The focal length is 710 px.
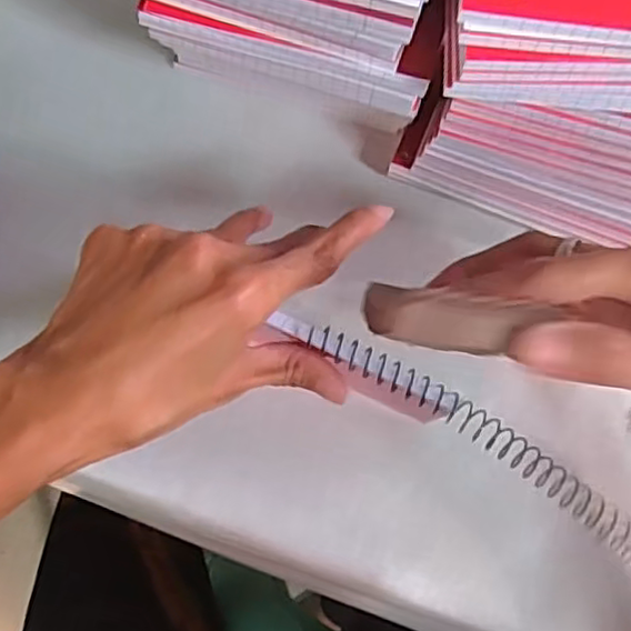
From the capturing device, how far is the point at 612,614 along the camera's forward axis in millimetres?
338

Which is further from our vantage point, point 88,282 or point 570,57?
point 570,57

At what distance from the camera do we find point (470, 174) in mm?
374

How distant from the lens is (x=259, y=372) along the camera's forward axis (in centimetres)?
28.8

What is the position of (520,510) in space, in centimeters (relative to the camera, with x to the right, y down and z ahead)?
(9.9, 9.6, 34.7)

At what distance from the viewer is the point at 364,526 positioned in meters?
0.345

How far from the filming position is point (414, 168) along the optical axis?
384 millimetres

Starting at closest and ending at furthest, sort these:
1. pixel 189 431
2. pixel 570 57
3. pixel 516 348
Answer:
pixel 516 348
pixel 570 57
pixel 189 431

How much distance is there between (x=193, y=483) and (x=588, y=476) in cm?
19.8

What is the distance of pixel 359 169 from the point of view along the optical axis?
1.327ft

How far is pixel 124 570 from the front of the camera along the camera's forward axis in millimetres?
533

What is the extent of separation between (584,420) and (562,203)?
4.30 inches

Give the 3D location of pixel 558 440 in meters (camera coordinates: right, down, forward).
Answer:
(0.122, 0.065, 0.366)

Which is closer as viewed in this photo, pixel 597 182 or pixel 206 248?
pixel 206 248

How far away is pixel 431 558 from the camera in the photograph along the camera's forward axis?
34.3 cm

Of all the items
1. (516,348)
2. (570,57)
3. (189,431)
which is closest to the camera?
(516,348)

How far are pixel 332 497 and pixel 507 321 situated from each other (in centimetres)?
14.4

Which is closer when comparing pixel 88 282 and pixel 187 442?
pixel 88 282

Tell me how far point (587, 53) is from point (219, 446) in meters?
0.229

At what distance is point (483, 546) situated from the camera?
34.4 centimetres

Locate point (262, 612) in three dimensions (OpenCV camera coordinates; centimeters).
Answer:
(-4.7, 25.9, 59.8)

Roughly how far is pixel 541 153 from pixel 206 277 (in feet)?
0.604

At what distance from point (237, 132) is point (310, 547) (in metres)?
0.230
